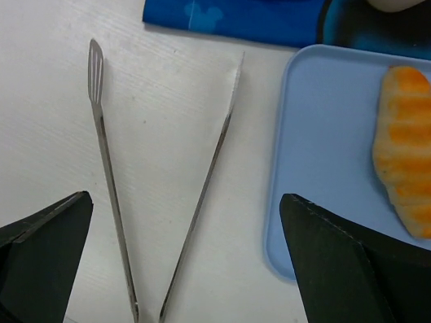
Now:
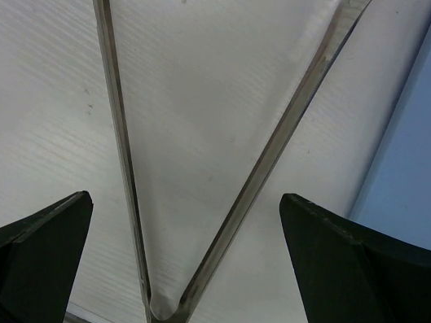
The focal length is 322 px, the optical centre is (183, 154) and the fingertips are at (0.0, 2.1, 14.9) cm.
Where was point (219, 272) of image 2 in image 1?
[184, 293]
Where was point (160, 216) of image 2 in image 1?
[142, 251]
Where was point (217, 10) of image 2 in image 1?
[162, 124]
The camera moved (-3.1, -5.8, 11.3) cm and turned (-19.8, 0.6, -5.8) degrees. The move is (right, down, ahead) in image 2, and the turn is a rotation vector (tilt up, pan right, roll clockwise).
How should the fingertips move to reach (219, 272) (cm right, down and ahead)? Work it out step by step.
In image 1: (184, 293)
Lens distortion: small
Corrected for the turn = (184, 293) rotated by (19.8, -0.6, 5.8) degrees = (173, 173)
Parallax in y = 173 - 272 = -99 px
Pixels from centre = 173 - 154 = 19 px
Depth = (focal length * move down - pixels from centre * move ahead) / parallax = (322 * (-5.8) - 19 * 11.3) / (-99) = (-1867.6 - 214.7) / (-99) = -2082.3 / (-99) = 21.0 cm
Right of the camera = (x - centre x) * depth / focal length = (219 - 183) * 21.0 / 322 = 2.3 cm
Down from the camera = (y - centre y) * depth / focal length = (272 - 154) * 21.0 / 322 = 7.7 cm
From the fingertips = (right, down, depth) - fingertips = (2.3, 7.7, 21.0) - (0.0, 2.1, 14.9) = (2.3, 5.6, 6.1) cm
Between the fingers? no
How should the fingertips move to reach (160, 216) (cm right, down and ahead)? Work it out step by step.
In image 1: (142, 251)
Lens distortion: small
Corrected for the turn = (142, 251) rotated by (19.8, -0.6, 5.8) degrees = (137, 133)
Parallax in y = 133 - 216 = -83 px
Pixels from centre = 133 - 154 = -21 px
Depth = (focal length * move down - pixels from centre * move ahead) / parallax = (322 * (-5.8) - (-21) * 11.3) / (-83) = (-1867.6 - (-237.3)) / (-83) = -1630.3 / (-83) = 19.6 cm
Right of the camera = (x - centre x) * depth / focal length = (160 - 183) * 19.6 / 322 = -1.4 cm
Down from the camera = (y - centre y) * depth / focal length = (216 - 154) * 19.6 / 322 = 3.8 cm
From the fingertips = (right, down, depth) - fingertips = (-1.4, 3.8, 19.6) - (0.0, 2.1, 14.9) = (-1.4, 1.7, 4.7) cm
Between the fingers? no
